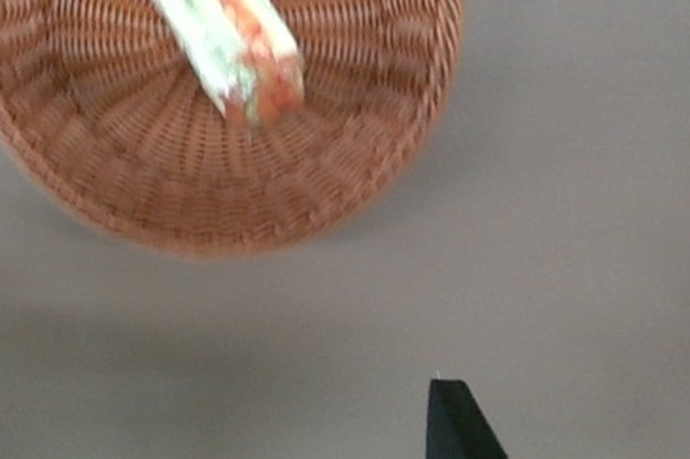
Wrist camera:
Operator: Quick check: is the sandwich left or right of the hand in the frame?
Robot: Left
Operator: Looking at this image, would you say the gripper sits to the right of the basket seen at (x=42, y=99)? Return a boolean.
Robot: True
Operator: which way vertically in the image should the gripper go to move toward the basket seen at (x=42, y=99), down or up?
Robot: Up
Operator: From the sandwich, is the basket seen at (x=42, y=99) down or up in the frame?
Robot: Down
